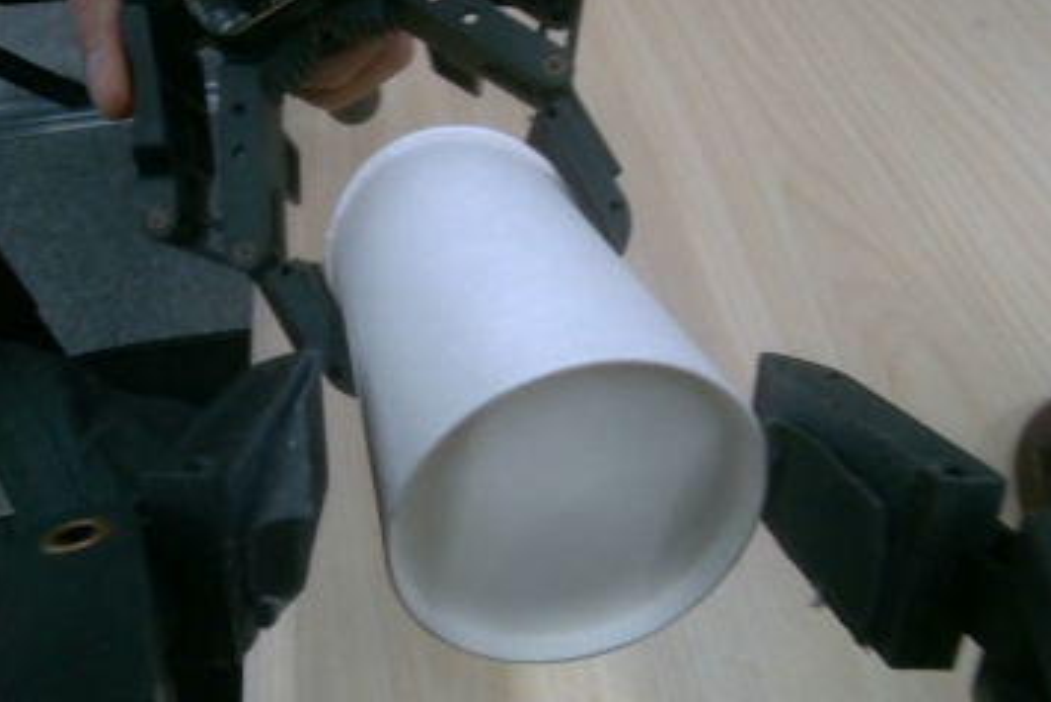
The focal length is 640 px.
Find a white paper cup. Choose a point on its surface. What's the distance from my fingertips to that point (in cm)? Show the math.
Where the fingertips would meet: pixel (526, 396), depth: about 11.2 cm
White paper cup: pixel (566, 442), depth: about 7.8 cm
Ahead = object depth - fingertip depth = 7.8 - 11.2 = -3.4 cm
Right of the fingertips: about 0.2 cm
Down from the fingertips: about 0.3 cm
Total distance = sqrt(ahead^2 + right^2 + down^2) = sqrt((-3.4)^2 + 0.2^2 + 0.3^2) = 3.4 cm
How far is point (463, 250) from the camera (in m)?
0.110
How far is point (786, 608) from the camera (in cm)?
20.5
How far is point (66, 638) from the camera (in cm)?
5.2
